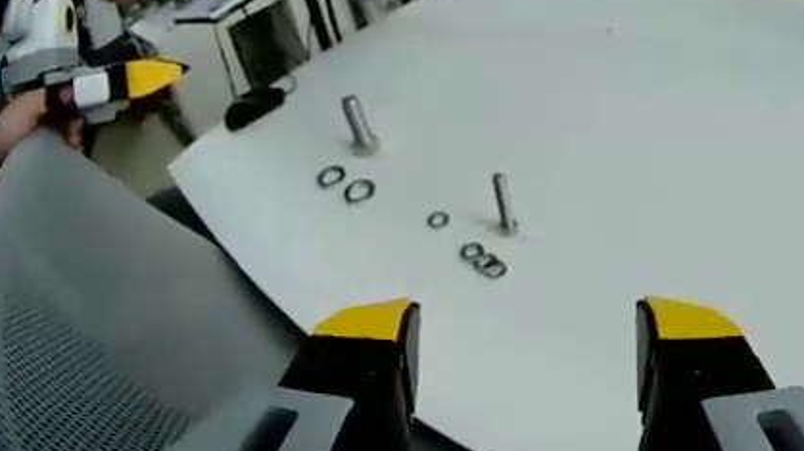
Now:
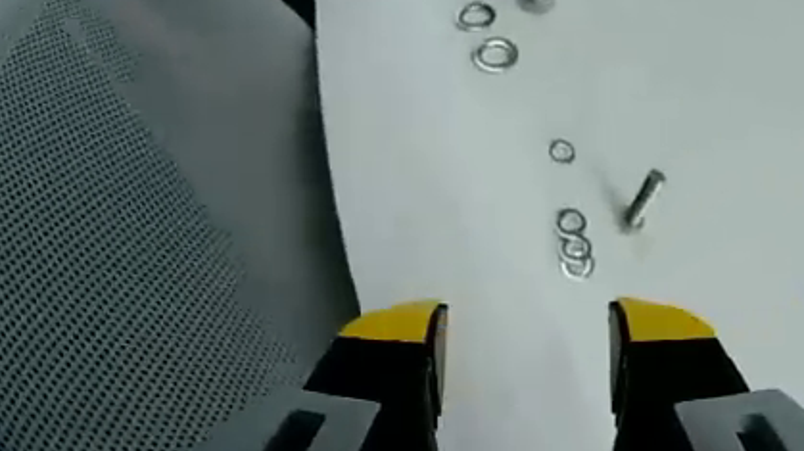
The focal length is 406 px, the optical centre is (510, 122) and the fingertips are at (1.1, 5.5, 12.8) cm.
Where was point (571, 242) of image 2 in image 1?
[480, 261]
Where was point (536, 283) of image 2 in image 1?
[469, 294]
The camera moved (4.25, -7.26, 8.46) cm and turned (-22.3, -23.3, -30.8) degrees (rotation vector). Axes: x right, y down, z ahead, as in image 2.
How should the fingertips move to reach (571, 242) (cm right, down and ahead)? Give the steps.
Same point in image 1: (480, 261)
Lens distortion: small
Corrected for the turn = (480, 261) rotated by (22.3, 23.3, 30.8) degrees = (616, 115)
Shift in y = 115 − 242 = -127 px
Pixels from centre = 115 − 122 = -7 px
Depth = (focal length × move down − pixels from centre × move ahead) / shift = (406 × (-7.26) − (-7) × 8.46) / (-127) = (-2947.56 − (-59.22)) / (-127) = -2888.34 / (-127) = 22.7 cm
Right of the camera ≈ 3.5 cm
Down from the camera ≈ 7.0 cm
Offset = (right, down, depth) − fingertips = (3.5, 7.0, 22.7) − (1.1, 5.5, 12.8) = (2.4, 1.5, 9.9) cm
Would the fingertips close on that exact spot? no
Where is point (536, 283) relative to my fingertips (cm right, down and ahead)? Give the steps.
Same point in image 1: (469, 294)
Lens distortion: small
Corrected for the turn = (469, 294) rotated by (22.3, 23.3, 30.8) degrees = (591, 134)
Shift in y = 134 − 283 = -149 px
Pixels from centre = 134 − 122 = 12 px
Depth = (focal length × move down − pixels from centre × move ahead) / shift = (406 × (-7.26) − 12 × 8.46) / (-149) = (-2947.56 − 101.52) / (-149) = -3049.08 / (-149) = 20.5 cm
Right of the camera ≈ 1.4 cm
Down from the camera ≈ 8.6 cm
Offset = (right, down, depth) − fingertips = (1.4, 8.6, 20.5) − (1.1, 5.5, 12.8) = (0.3, 3.1, 7.7) cm
Would the fingertips close on that exact spot? no
